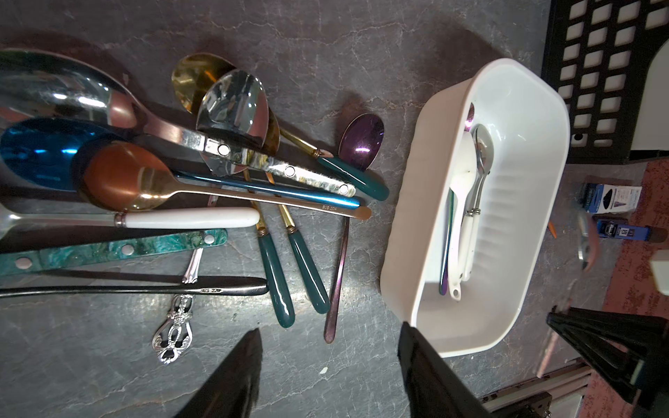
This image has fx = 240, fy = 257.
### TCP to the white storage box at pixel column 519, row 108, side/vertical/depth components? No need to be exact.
0.20 meters right; 0.06 meters up; 0.20 meters forward

